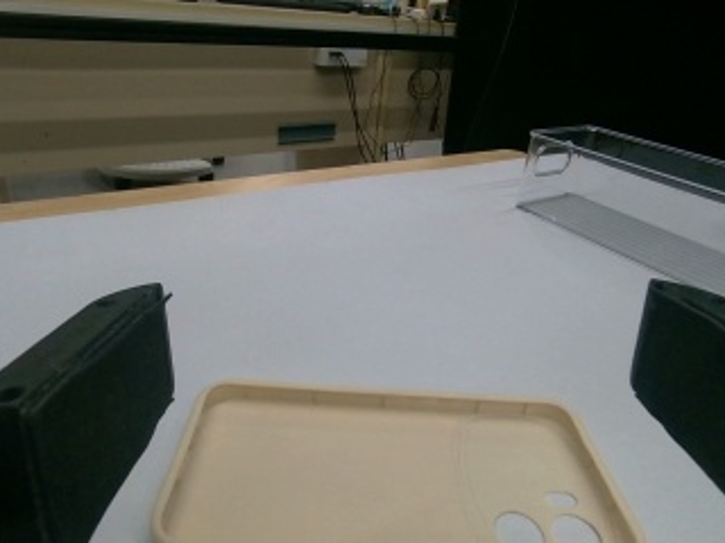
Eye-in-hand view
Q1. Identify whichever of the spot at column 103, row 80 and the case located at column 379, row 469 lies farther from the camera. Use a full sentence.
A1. Comparing the case located at column 379, row 469 and the spot at column 103, row 80, the more distant object is the spot at column 103, row 80.

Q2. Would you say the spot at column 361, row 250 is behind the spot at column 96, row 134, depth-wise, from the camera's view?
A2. no

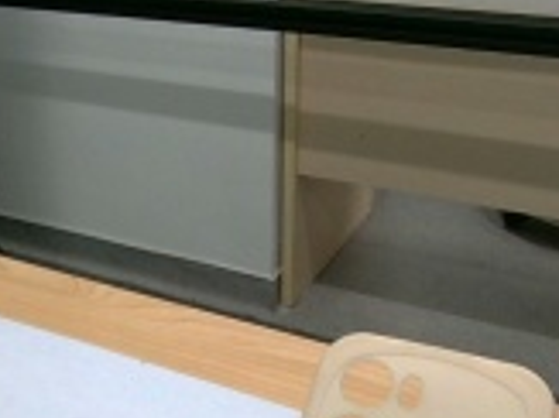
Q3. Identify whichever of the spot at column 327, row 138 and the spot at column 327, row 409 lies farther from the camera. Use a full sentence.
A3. Comparing the spot at column 327, row 409 and the spot at column 327, row 138, the more distant object is the spot at column 327, row 138.

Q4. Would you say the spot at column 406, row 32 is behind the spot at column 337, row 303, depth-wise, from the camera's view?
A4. no

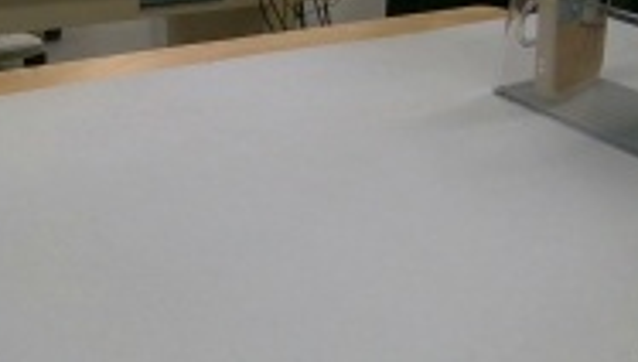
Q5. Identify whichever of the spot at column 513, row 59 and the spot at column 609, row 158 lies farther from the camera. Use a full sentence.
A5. Comparing the spot at column 609, row 158 and the spot at column 513, row 59, the more distant object is the spot at column 513, row 59.

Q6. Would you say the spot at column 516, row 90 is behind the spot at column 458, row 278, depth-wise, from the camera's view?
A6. yes

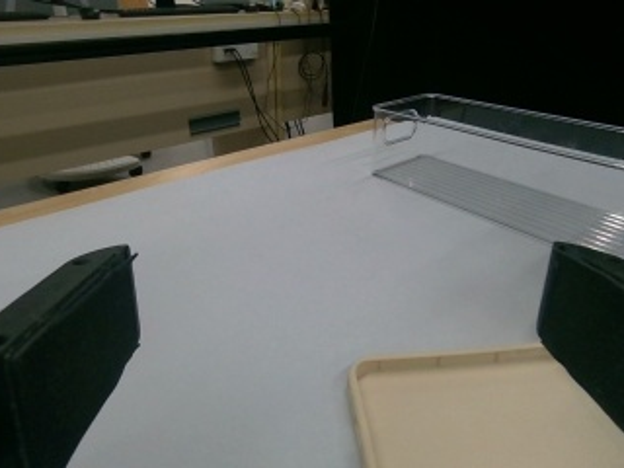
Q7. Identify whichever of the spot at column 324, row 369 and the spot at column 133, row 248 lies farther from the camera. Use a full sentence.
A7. Comparing the spot at column 133, row 248 and the spot at column 324, row 369, the more distant object is the spot at column 133, row 248.

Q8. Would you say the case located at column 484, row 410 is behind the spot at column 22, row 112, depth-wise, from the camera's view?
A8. no

